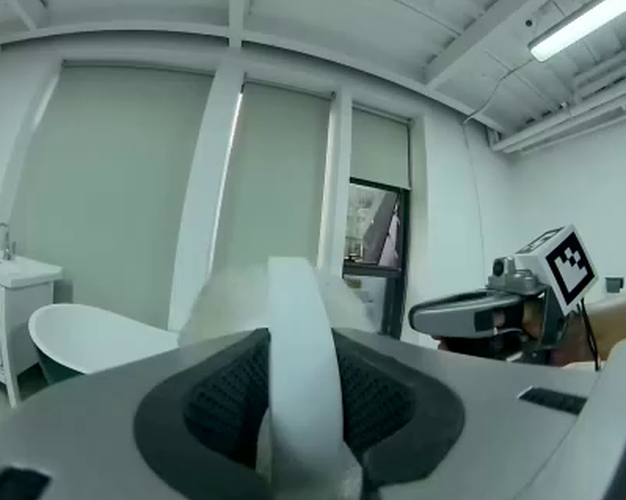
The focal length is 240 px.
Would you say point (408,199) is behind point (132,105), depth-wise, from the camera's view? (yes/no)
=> Yes
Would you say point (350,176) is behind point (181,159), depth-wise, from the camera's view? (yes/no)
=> Yes
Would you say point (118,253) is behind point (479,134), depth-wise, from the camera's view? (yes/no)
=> No
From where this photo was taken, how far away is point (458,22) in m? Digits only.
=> 1.17
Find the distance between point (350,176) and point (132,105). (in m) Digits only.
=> 1.88
